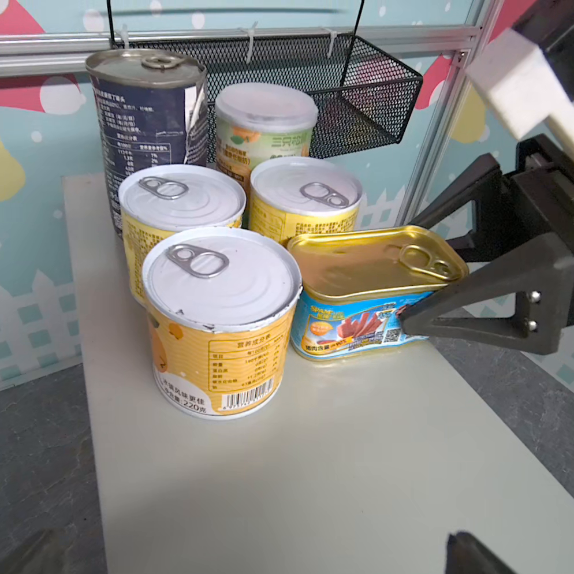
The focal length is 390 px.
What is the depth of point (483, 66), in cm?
16.4
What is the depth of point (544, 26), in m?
0.146
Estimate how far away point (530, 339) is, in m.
0.209
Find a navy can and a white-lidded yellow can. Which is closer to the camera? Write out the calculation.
Navy can: pixel (149, 85), depth ≈ 22.4 cm
White-lidded yellow can: pixel (308, 196), depth ≈ 24.8 cm
Comparison: 22.4 < 24.8
Closer to the camera: navy can
